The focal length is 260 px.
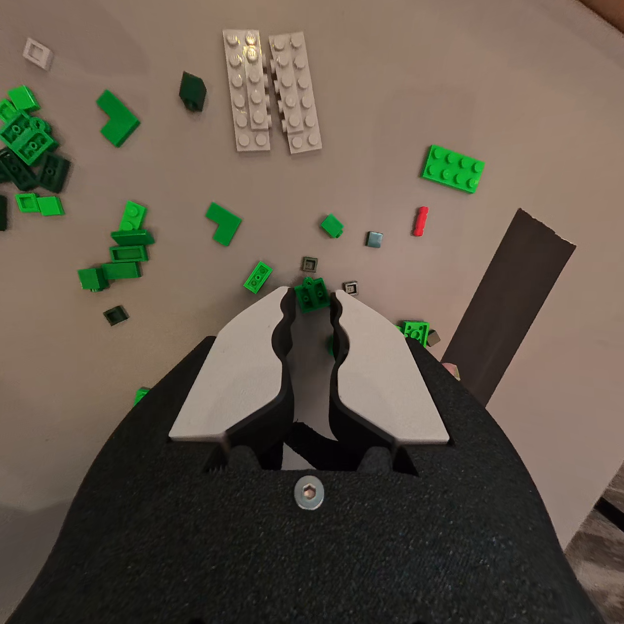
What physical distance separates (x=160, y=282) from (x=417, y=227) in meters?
0.14

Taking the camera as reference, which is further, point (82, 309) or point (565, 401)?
point (565, 401)

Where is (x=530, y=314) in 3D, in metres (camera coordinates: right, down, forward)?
(0.142, 0.002, 0.170)

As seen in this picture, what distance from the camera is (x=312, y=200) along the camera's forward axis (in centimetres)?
13.9

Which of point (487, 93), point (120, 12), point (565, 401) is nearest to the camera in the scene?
point (120, 12)

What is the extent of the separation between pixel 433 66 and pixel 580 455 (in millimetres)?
285

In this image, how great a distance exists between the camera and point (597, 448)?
20.3 centimetres

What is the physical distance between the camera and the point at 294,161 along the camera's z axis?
0.438ft

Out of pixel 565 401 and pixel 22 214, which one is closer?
pixel 22 214

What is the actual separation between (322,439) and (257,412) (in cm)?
12.1

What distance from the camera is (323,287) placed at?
0.469 feet

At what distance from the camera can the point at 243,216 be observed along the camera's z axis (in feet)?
0.45

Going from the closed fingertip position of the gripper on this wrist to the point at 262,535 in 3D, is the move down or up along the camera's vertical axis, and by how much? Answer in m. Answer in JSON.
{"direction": "down", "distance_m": 0.047}

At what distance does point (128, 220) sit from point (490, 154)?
0.19 m

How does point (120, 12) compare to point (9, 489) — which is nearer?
point (120, 12)

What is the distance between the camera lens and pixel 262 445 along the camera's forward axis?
0.07 m

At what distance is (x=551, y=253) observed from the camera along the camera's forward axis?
16.2cm

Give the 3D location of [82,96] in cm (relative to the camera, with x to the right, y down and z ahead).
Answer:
(-10.3, -9.6, 11.7)

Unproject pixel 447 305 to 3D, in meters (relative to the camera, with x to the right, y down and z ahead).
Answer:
(0.083, -0.004, 0.162)

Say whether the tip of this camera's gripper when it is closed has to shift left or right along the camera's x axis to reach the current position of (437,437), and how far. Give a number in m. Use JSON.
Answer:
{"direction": "right", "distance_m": 0.030}

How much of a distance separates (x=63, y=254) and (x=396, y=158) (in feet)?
0.58

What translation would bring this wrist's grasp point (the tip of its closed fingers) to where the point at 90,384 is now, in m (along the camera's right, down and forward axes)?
(-0.123, 0.050, 0.002)

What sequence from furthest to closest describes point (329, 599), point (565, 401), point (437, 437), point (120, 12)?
point (565, 401) > point (120, 12) > point (437, 437) > point (329, 599)

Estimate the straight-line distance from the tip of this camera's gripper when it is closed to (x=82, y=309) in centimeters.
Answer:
12.0

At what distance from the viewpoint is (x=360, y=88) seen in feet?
0.43

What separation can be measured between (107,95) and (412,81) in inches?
5.64

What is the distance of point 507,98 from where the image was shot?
13.9cm
